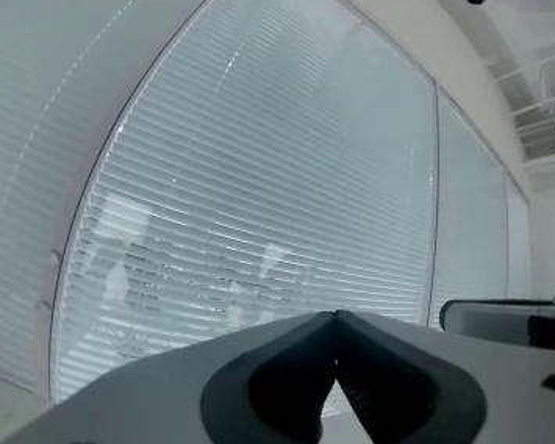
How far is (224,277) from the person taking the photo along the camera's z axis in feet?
1.736

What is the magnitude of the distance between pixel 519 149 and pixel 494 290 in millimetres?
2303

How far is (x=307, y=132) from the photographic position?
2.130ft

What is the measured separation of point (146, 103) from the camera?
1.598 feet

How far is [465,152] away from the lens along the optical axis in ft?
3.535

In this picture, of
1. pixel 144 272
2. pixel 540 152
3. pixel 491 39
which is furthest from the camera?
pixel 540 152

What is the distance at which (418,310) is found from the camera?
30.47 inches

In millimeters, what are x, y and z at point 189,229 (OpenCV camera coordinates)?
(-187, 16, 512)

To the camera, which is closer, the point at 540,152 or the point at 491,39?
the point at 491,39

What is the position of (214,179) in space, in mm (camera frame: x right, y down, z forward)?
(-143, -96, 540)

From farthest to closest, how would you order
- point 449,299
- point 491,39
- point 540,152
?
point 540,152, point 491,39, point 449,299

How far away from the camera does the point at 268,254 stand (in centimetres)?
57.4

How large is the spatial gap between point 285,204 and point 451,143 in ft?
3.504

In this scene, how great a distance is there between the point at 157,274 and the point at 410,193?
858 millimetres

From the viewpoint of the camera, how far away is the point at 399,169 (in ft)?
2.620

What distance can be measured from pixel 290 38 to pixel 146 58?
0.444 metres

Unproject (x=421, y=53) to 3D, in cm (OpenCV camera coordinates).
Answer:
(78.5, -99.1, 100.0)

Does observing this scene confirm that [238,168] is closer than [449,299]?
Yes

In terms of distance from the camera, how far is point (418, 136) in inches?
34.57

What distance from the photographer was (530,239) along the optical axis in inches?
70.52

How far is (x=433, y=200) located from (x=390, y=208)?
31.6 cm

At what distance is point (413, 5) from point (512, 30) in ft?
4.369
